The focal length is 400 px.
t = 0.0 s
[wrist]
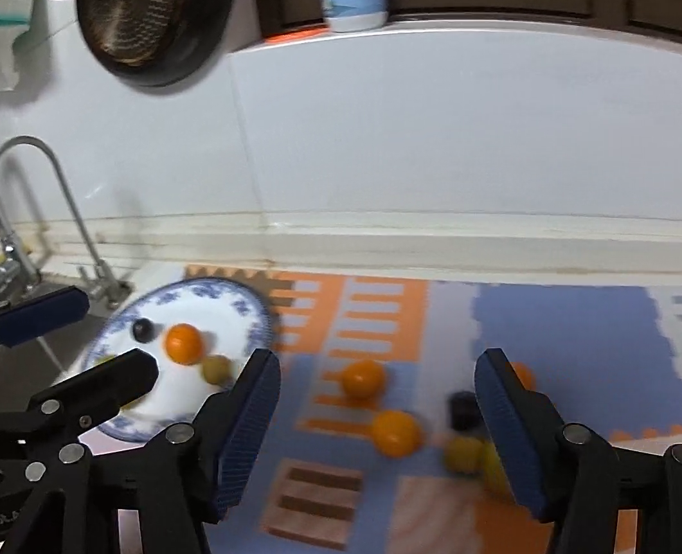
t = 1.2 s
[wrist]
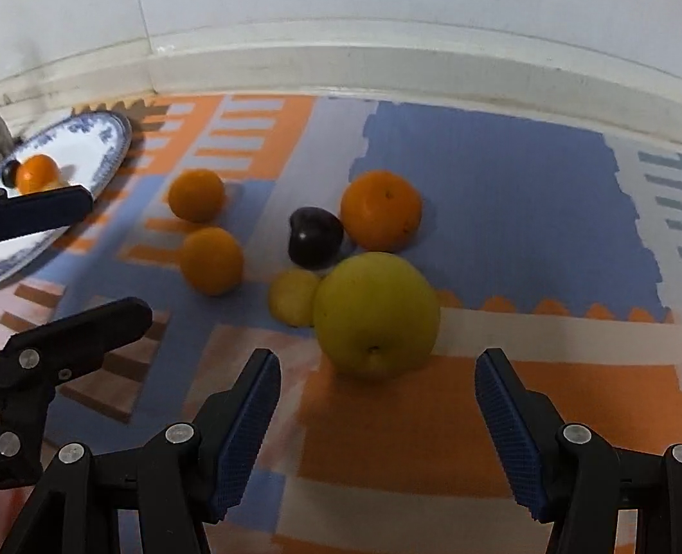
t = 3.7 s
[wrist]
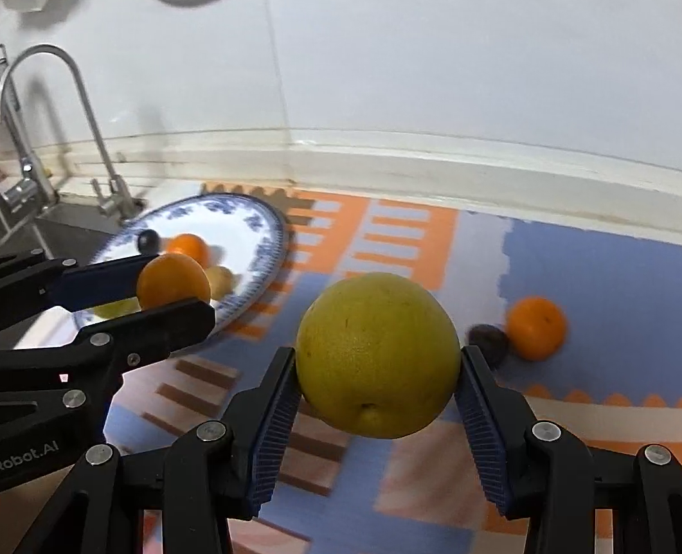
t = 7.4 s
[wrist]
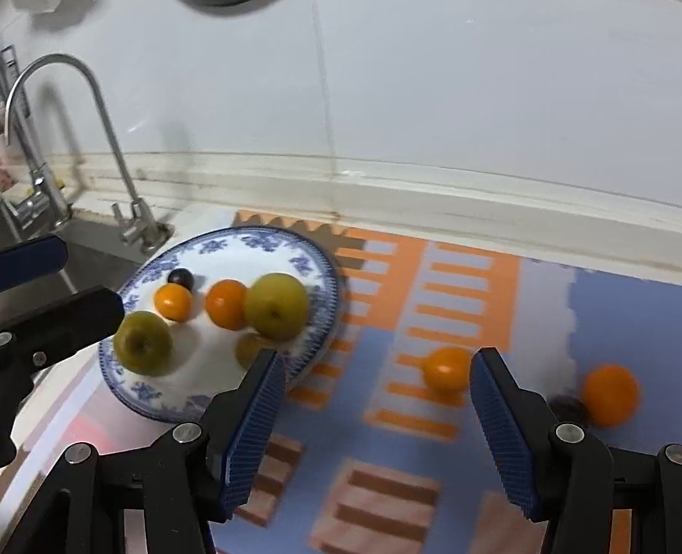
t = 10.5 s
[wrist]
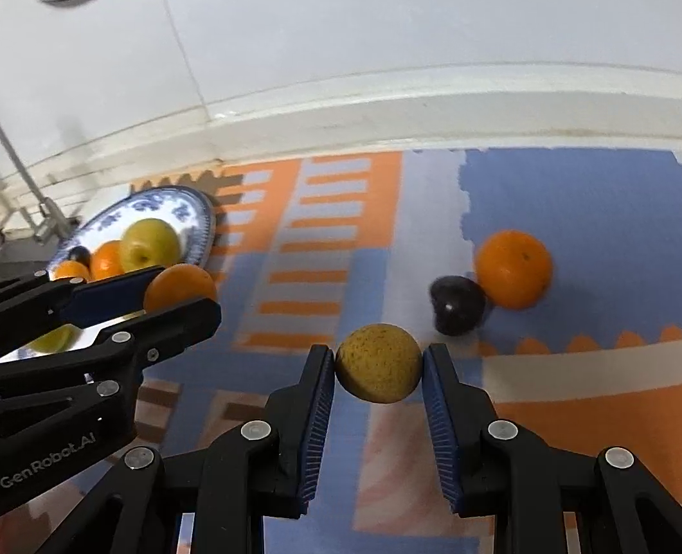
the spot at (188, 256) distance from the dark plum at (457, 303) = 192 millimetres.
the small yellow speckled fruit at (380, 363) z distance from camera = 108 millimetres.
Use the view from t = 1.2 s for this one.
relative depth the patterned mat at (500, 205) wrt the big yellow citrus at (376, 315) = 84 millimetres.
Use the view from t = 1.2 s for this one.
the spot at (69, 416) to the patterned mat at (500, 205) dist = 264 millimetres.
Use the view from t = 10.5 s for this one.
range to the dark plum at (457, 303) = 181 millimetres.
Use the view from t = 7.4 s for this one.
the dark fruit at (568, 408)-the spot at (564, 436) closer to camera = The spot at (564, 436).
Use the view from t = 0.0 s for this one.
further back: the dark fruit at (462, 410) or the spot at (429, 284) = The spot at (429, 284).
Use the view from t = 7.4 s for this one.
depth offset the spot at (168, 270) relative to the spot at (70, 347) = 267 millimetres.
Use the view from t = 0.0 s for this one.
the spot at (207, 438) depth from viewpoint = 80 millimetres.
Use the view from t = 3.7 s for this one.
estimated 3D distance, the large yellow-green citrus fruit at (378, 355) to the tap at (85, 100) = 463 millimetres.
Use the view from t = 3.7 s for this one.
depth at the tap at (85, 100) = 359 millimetres.
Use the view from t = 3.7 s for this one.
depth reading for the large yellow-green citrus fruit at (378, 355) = 95 millimetres.
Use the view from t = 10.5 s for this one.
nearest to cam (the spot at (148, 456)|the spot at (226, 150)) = The spot at (148, 456).
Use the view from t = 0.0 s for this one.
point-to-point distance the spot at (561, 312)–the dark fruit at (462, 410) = 157 millimetres.
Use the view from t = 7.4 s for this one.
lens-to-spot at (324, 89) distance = 337 millimetres.
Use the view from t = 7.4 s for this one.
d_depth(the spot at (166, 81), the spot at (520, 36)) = 159 millimetres.
